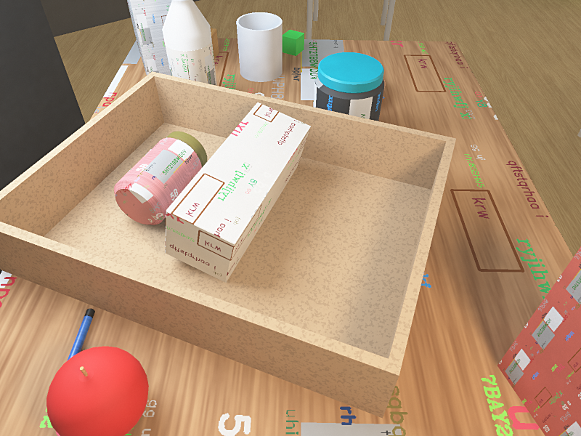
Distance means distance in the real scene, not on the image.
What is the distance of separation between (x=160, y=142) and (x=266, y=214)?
14.8 centimetres

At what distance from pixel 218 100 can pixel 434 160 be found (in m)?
0.281

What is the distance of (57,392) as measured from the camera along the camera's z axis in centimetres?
31.8

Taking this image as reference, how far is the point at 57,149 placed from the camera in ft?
1.606

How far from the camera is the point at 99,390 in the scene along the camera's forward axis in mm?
317

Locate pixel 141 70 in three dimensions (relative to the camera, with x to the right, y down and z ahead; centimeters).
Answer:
(-25.1, -24.9, 76.9)

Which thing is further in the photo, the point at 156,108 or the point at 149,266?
the point at 156,108

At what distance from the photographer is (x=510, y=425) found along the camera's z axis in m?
0.364

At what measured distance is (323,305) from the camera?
1.438ft

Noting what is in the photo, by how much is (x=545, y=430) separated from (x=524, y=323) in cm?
10.1

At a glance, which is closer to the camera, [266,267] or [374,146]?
[266,267]

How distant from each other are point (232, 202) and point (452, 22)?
102.07 inches

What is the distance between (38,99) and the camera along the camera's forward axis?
82.5 centimetres

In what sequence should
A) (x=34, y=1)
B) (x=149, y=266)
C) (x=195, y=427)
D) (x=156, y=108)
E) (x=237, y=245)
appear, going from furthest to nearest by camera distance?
(x=34, y=1), (x=156, y=108), (x=149, y=266), (x=237, y=245), (x=195, y=427)

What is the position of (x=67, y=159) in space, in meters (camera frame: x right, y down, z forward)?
(-0.245, -0.064, 0.499)

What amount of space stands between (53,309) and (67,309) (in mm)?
13

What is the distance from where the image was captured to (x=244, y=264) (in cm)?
47.3

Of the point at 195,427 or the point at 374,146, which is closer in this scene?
the point at 195,427

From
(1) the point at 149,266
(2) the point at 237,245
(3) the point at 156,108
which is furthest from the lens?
(3) the point at 156,108

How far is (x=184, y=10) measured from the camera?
0.573 metres

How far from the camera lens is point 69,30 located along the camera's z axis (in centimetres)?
242.8

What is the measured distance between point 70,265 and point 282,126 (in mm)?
267

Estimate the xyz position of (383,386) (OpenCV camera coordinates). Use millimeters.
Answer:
(67, 123, 332)
